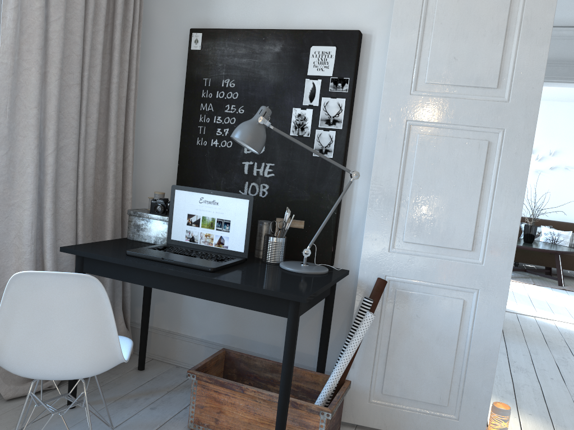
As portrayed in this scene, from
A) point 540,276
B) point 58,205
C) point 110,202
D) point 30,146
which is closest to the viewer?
point 30,146

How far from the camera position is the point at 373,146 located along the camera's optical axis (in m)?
2.45

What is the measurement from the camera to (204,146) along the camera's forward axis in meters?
2.72

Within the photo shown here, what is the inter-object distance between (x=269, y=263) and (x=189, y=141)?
90 centimetres

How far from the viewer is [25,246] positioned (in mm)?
2249

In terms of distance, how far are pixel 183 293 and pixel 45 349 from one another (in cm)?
58

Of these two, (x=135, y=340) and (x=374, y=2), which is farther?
(x=135, y=340)

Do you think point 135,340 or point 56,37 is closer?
point 56,37

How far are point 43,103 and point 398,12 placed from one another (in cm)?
165

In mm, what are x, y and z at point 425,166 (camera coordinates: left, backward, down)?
(-625, -2238, -262)

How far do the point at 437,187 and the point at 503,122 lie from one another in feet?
1.27

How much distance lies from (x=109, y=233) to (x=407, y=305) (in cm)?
158

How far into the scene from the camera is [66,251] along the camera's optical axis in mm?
2186

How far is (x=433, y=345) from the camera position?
2300mm

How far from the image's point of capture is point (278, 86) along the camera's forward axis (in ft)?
8.36

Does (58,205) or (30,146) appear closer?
(30,146)

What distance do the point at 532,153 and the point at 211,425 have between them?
8031mm

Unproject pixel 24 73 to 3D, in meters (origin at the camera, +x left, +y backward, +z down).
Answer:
(1.14, -2.16, -0.66)

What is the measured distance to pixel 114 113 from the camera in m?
2.61

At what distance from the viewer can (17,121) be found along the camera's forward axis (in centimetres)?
217

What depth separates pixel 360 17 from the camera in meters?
2.44

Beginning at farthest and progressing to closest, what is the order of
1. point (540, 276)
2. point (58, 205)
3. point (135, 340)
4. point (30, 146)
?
point (540, 276) → point (135, 340) → point (58, 205) → point (30, 146)

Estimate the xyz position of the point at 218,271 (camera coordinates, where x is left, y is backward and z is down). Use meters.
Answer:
(0.28, -2.06, 0.20)
